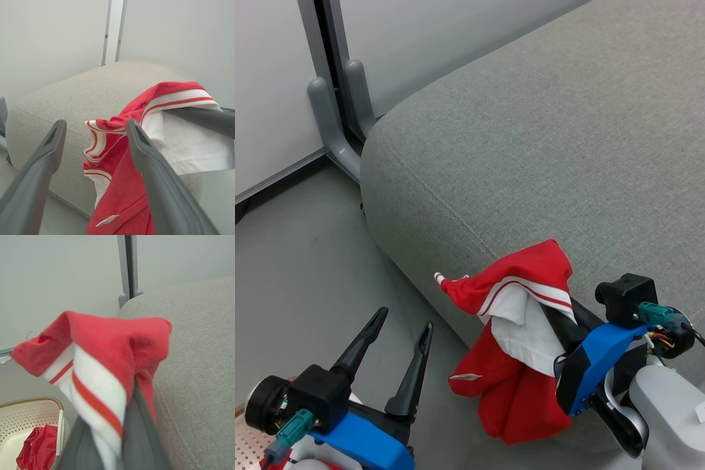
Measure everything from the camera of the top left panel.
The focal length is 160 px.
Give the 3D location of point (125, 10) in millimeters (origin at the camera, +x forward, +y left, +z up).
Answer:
(1268, -65, 868)

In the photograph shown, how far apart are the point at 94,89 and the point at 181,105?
37.5cm

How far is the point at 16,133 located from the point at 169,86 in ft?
1.418

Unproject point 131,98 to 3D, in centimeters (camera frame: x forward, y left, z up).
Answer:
(49.2, -4.1, 5.8)

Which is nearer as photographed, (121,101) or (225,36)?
(121,101)

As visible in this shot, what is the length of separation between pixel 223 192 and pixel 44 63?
1058 millimetres

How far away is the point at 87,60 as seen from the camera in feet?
4.071

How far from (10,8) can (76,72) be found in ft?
2.005

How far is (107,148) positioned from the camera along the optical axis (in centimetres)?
19.7

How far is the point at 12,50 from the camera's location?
0.635 metres

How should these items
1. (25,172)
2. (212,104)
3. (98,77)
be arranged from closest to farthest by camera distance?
(25,172)
(212,104)
(98,77)

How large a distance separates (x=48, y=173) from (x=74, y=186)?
35.7 centimetres

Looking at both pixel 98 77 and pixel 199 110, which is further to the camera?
pixel 98 77

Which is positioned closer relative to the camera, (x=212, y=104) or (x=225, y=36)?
(x=212, y=104)

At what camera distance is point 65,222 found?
0.495 metres

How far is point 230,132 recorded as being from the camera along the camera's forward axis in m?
0.157

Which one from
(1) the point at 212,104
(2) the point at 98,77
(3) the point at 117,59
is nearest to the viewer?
(1) the point at 212,104

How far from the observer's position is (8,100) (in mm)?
700

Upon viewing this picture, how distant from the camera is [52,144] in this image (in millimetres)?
78

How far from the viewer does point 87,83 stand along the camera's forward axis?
1.843 ft

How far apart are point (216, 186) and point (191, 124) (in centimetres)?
71.7

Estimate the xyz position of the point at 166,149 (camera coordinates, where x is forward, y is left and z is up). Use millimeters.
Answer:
(184, -55, -35)

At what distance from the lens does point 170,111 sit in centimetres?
18.4
